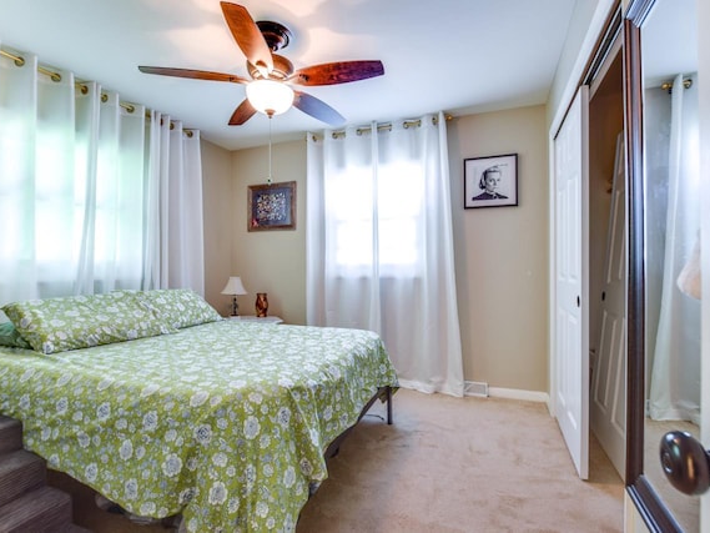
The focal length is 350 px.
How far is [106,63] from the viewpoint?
236cm

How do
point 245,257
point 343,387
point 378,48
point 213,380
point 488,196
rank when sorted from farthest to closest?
point 245,257 → point 488,196 → point 378,48 → point 343,387 → point 213,380

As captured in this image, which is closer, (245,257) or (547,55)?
(547,55)

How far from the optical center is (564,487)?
1.80 m

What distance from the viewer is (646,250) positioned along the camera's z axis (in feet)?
2.51

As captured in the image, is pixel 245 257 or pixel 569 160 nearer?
pixel 569 160

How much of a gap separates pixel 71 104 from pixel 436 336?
3332 millimetres

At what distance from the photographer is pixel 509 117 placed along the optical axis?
9.87 ft

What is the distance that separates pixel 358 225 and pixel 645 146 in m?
2.72

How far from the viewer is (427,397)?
9.93 ft

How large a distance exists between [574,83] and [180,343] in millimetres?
2732

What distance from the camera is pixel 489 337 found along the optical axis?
308 cm

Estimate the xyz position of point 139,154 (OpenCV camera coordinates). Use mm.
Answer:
(-1795, -933, 2899)

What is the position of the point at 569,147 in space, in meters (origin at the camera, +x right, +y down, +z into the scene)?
(1.28, -0.71, 2.05)

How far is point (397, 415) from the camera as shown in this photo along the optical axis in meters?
2.71

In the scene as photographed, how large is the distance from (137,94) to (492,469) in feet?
12.0

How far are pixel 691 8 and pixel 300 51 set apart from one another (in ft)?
6.71

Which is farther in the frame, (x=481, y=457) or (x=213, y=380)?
(x=481, y=457)

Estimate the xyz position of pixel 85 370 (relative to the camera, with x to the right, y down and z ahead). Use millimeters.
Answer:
(-1244, 479, 1612)

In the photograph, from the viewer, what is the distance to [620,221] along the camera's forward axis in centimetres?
199

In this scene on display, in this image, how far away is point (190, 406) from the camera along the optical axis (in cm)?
129

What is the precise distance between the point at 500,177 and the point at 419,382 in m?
1.98

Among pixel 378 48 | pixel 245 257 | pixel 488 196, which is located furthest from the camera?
pixel 245 257
